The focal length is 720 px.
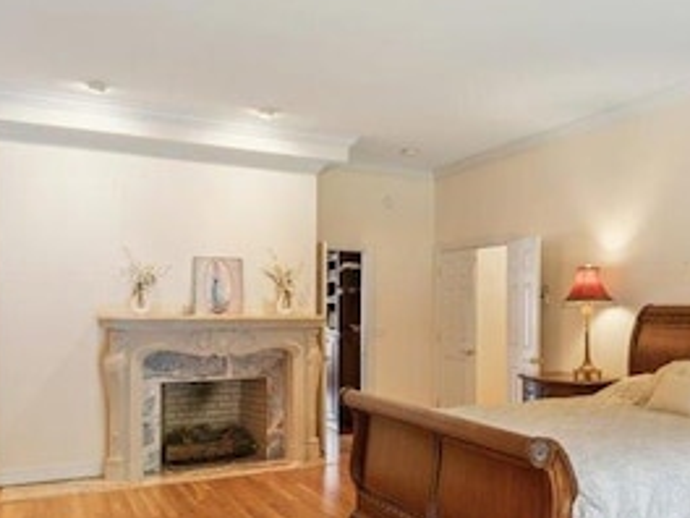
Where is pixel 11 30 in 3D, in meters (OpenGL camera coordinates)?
(-1.70, 1.21, -4.61)

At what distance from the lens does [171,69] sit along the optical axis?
5111mm

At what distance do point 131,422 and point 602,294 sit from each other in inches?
146

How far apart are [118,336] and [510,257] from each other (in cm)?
317

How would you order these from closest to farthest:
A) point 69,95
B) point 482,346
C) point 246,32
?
point 246,32, point 69,95, point 482,346

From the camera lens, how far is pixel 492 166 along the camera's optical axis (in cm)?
695

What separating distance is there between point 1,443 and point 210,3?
3.75m

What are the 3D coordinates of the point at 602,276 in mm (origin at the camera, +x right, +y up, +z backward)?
(1996, -123, -5337)

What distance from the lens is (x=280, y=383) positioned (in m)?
6.58

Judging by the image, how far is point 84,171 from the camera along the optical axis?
6324mm

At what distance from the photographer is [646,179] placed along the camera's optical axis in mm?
4978

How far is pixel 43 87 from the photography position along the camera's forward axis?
18.7ft

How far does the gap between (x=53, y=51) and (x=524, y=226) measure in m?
3.68

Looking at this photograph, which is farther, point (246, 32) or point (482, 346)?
point (482, 346)

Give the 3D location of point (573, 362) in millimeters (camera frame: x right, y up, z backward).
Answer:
(1921, -864, -5790)

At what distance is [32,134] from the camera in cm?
611

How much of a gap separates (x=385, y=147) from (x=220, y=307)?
2.06 metres

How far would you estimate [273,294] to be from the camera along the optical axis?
6.70 m

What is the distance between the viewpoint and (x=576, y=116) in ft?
18.2

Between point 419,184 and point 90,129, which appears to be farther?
point 419,184

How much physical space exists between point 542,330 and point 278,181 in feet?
8.79

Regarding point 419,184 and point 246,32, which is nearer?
point 246,32

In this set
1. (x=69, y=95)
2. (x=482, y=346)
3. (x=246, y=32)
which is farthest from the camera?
(x=482, y=346)
